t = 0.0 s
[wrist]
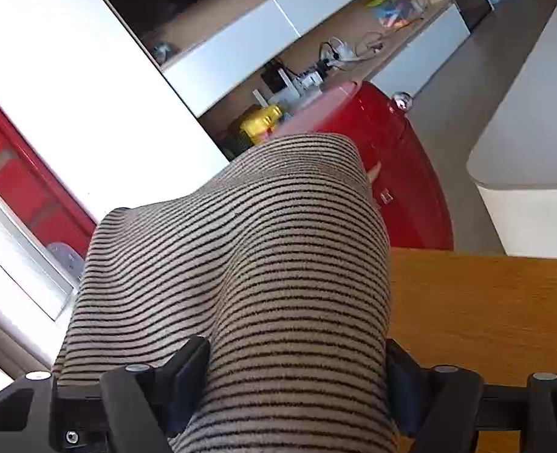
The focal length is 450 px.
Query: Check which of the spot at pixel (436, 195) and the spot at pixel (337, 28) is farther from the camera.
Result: The spot at pixel (337, 28)
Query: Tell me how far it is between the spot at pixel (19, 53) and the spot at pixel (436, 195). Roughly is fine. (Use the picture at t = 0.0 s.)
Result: ~1.4 meters
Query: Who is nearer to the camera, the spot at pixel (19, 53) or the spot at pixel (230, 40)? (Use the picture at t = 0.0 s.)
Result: The spot at pixel (19, 53)
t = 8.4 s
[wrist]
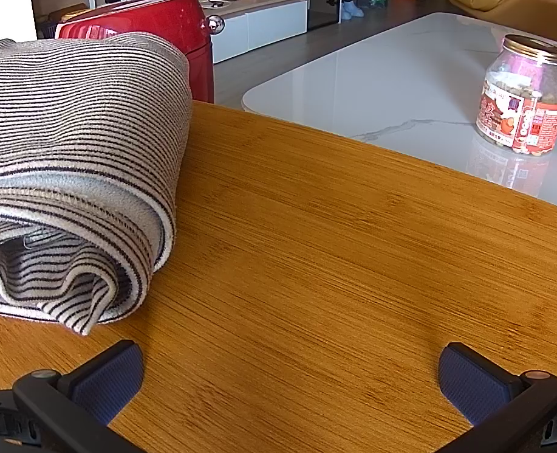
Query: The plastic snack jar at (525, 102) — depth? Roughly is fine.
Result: ~0.5 meters
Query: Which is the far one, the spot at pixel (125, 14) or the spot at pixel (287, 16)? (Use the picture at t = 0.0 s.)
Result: The spot at pixel (287, 16)
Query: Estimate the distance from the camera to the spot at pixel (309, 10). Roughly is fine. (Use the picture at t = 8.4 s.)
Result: ~2.7 meters
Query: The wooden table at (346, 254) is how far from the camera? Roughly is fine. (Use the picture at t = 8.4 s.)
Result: ~0.2 meters
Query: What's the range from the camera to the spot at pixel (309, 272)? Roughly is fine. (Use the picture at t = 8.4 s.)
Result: ~0.2 meters
